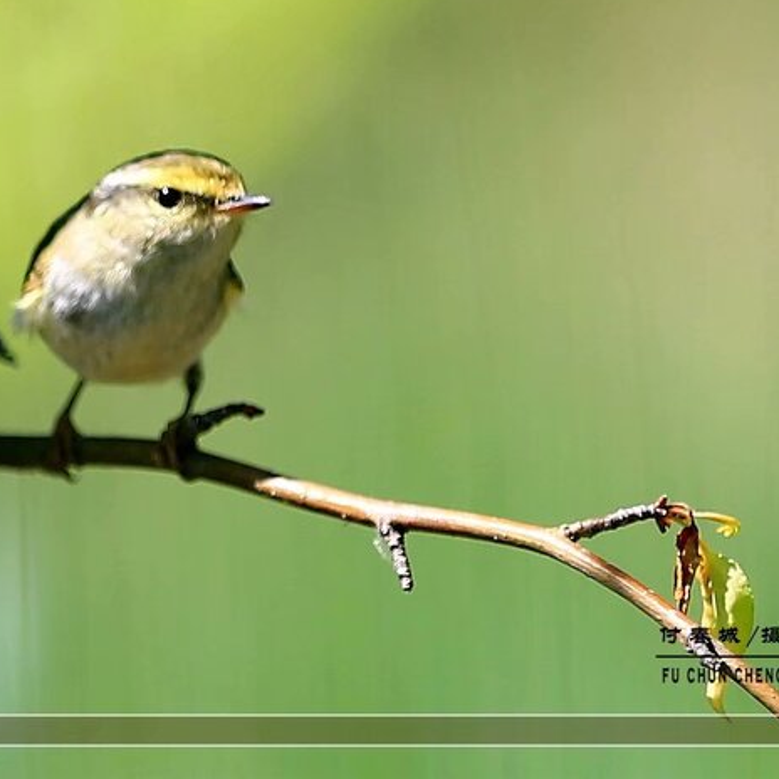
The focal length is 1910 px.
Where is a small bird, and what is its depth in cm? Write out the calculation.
Position in the image: (140, 277)
Edges: (56, 462), (200, 153)
Apparent size = √((200 − 56)² + (462 − 153)²) = 341 px
Actual size ≈ 6.1 cm
Distance from the camera = focal length × actual size / apparent size = 1910 × 6.1 / 341 = 34.2 cm
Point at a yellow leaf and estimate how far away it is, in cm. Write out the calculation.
Position in the image: (724, 610)
Edges: (699, 514), (722, 711)
Apparent size = √((722 − 699)² + (711 − 514)²) = 198 px
Actual size ≈ 3.1 cm
Distance from the camera = focal length × actual size / apparent size = 1910 × 3.1 / 198 = 29.9 cm
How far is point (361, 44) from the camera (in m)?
0.334
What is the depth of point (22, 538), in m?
0.330
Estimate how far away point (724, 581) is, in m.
0.295
